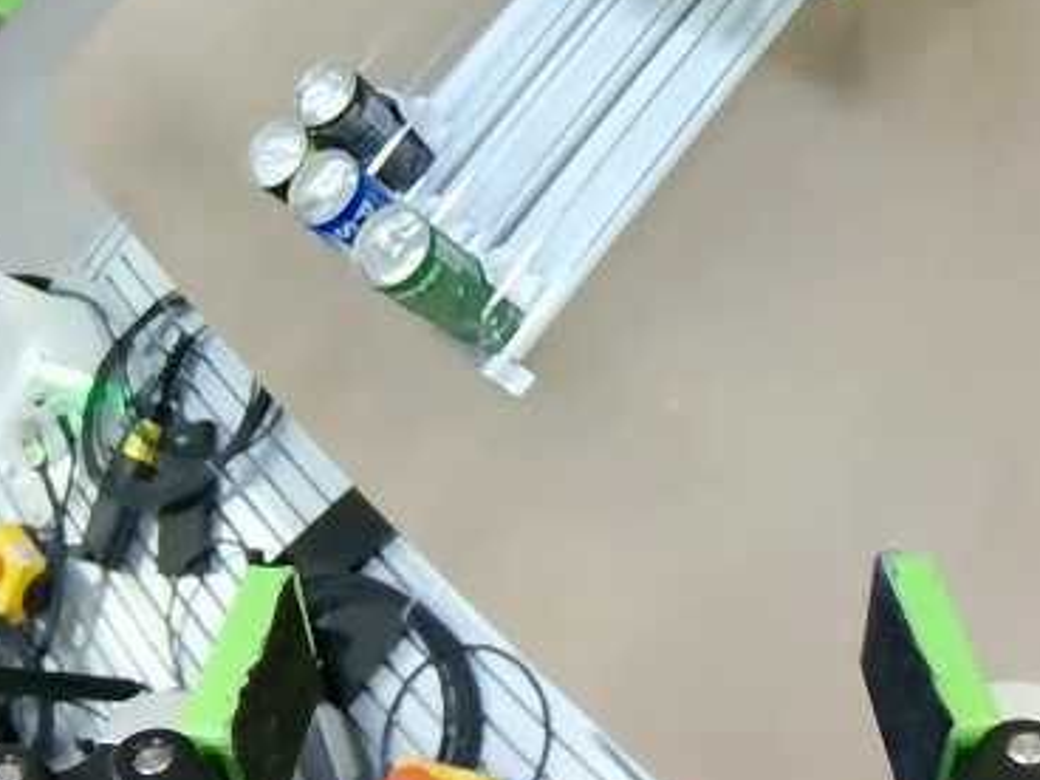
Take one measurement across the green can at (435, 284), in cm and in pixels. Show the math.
Physical size ~ 4.7 cm
Opposite edges: (415, 312), (463, 249)
Size in pixels = sqrt((463 - 415)**2 + (312 - 249)**2) = 79 px
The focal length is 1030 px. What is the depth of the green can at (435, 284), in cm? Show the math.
Distance = focal length * physical size / size in pixels = 1030 * 4.7 / 79 = 61.3 cm
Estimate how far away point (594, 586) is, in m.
0.614
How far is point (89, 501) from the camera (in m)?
0.947
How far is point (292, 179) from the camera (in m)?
0.632
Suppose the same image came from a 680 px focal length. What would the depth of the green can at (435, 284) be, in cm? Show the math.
Distance = focal length * physical size / size in pixels = 680 * 4.7 / 79 = 40.5 cm
